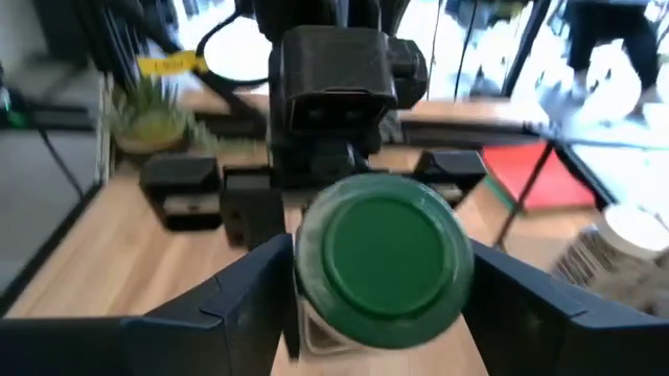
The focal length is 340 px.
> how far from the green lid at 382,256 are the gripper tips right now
0.030 m
